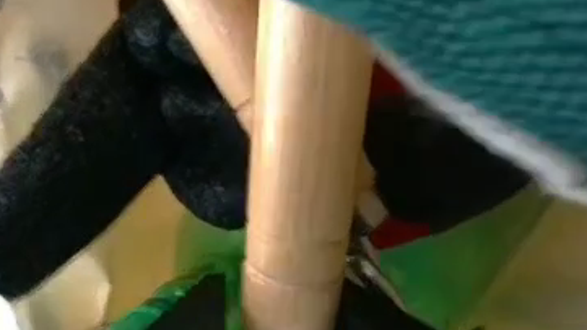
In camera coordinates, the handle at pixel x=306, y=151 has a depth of 8 centimetres.
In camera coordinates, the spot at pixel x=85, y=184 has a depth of 11 centimetres.
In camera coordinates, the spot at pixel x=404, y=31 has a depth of 7 centimetres.
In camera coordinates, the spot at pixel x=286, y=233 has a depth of 8 centimetres.
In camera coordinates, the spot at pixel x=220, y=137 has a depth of 11 centimetres.
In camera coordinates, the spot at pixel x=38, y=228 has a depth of 11 centimetres.
